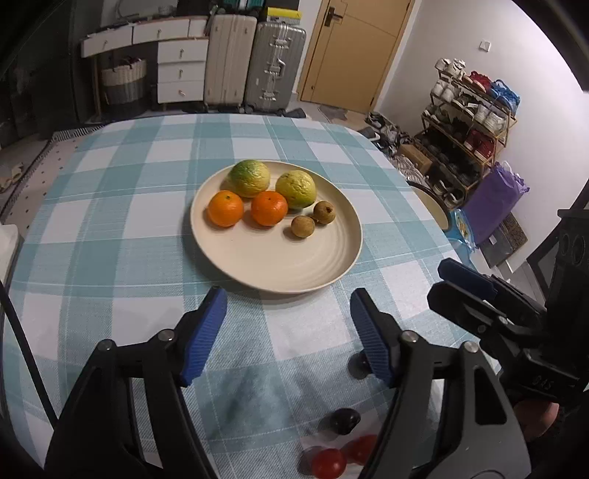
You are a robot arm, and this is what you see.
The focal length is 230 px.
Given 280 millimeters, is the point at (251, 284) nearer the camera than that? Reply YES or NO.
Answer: YES.
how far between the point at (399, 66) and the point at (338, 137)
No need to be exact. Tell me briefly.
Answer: Estimated: 2618 millimeters.
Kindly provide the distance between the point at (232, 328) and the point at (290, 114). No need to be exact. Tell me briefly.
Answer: Roughly 1764 millimeters.
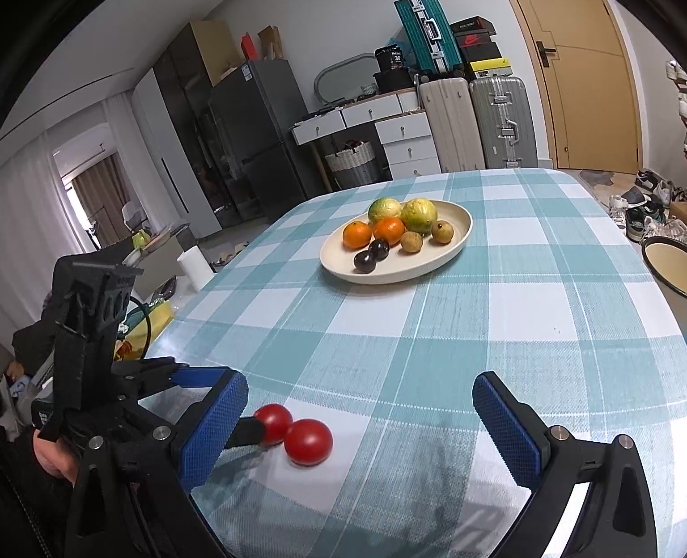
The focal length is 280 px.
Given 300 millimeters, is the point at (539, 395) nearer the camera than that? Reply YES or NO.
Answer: YES.
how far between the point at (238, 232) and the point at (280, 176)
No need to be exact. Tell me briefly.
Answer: Estimated: 1061 millimeters.
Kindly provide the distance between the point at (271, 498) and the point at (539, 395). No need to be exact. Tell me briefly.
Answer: Roughly 210 millimeters.
